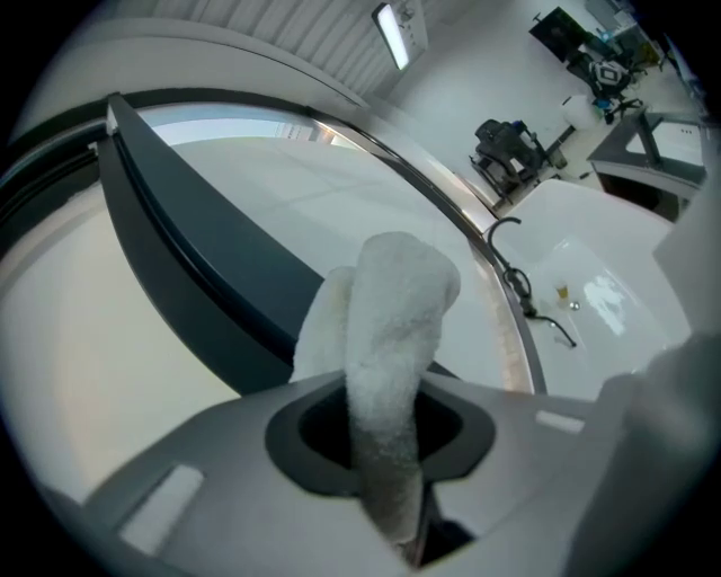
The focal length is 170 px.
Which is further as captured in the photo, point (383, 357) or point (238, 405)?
point (383, 357)

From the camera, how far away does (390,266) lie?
0.318 feet

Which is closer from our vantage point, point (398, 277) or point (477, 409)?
point (477, 409)

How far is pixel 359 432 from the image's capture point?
77 mm

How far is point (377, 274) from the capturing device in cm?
9.7

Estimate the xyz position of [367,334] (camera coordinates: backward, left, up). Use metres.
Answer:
(-0.088, -0.002, -0.025)

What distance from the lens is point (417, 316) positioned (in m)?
0.088

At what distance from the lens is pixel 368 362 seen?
83mm

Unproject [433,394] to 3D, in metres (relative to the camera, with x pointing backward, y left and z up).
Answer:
(-0.068, -0.032, -0.051)

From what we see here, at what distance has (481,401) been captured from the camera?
54 mm

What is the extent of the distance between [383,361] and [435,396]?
30 mm

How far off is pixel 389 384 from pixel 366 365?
0.049ft

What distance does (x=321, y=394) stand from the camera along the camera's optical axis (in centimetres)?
6.9

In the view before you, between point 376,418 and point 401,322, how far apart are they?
0.172 feet

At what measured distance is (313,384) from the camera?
77 mm

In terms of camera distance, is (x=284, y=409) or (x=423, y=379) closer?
(x=284, y=409)

